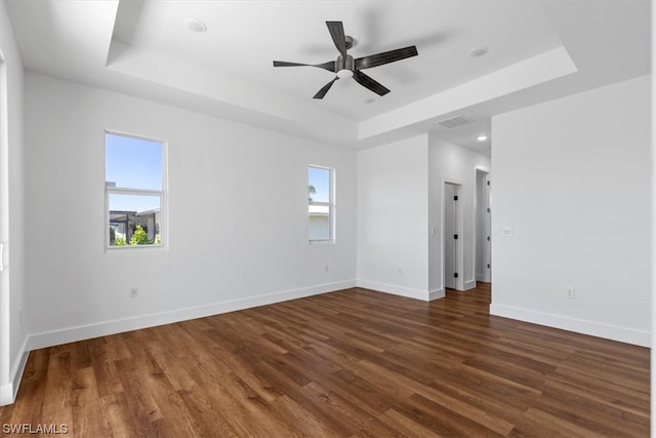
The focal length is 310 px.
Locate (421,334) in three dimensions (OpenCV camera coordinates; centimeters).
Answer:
(108, 134, 362)

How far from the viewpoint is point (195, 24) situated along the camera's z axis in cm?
285

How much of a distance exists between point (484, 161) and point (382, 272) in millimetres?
3450

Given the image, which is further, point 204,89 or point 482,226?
point 482,226

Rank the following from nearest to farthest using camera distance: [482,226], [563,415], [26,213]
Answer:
1. [563,415]
2. [26,213]
3. [482,226]

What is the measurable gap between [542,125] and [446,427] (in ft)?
12.4

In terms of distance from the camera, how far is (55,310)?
327 centimetres

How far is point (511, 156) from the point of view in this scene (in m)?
4.28

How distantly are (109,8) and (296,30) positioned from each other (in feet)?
4.87

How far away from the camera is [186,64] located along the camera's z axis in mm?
3566

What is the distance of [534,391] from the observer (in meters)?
2.38

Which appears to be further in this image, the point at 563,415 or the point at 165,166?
the point at 165,166

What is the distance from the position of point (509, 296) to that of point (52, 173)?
5.68 metres

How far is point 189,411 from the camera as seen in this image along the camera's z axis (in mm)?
2119

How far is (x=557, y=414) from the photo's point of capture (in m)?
2.09

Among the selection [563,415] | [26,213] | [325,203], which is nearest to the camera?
[563,415]

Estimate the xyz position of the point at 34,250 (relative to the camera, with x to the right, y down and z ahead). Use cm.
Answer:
(-299, 32, 318)

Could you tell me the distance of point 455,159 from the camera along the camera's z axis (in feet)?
19.7

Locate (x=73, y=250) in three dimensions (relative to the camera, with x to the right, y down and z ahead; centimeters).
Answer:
(-275, 34, 338)

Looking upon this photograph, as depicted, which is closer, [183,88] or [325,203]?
[183,88]

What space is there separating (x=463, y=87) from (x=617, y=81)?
1.55m

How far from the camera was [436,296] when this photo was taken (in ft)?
17.8

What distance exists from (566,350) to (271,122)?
14.8ft
